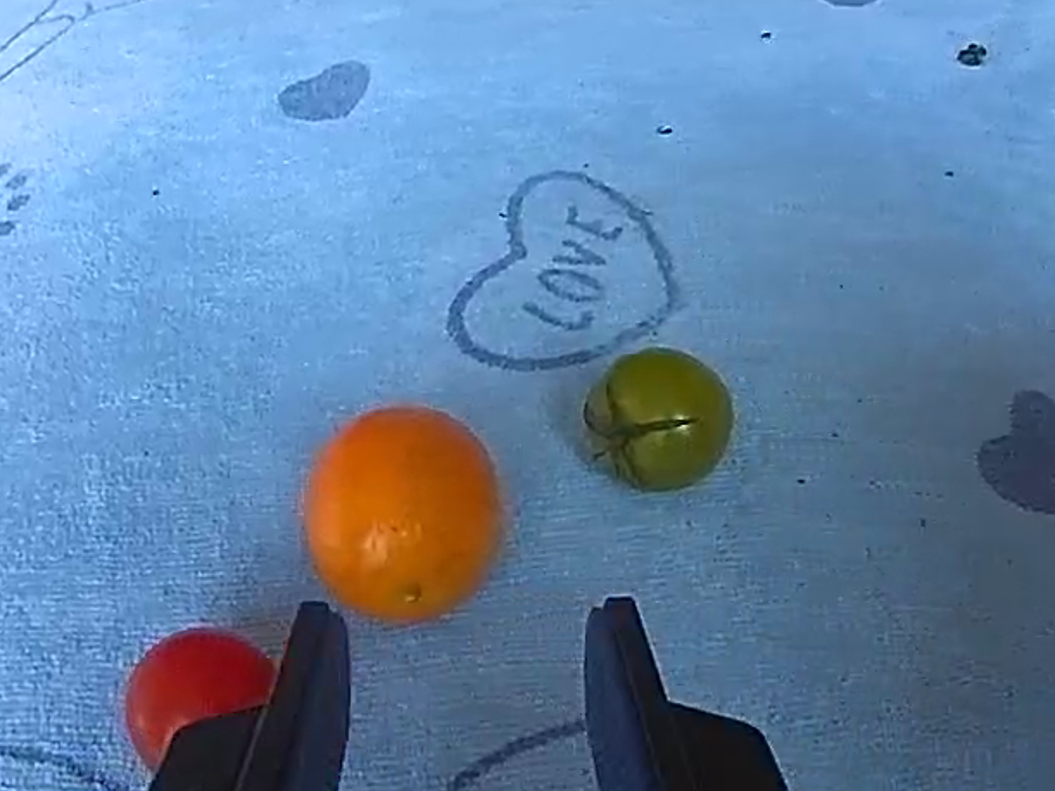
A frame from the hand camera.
Would you mind estimating how wide the green tomato located at [663, 417] is? No need to be exact. Answer in a sentence.
Measured across, the green tomato located at [663, 417] comes to 28 mm.

Give me the depth of the small red tomato located at [202, 674]. No need to be exact. Answer in a sentence.
Along the camera's viewing axis, the small red tomato located at [202, 674] is 165 mm out.

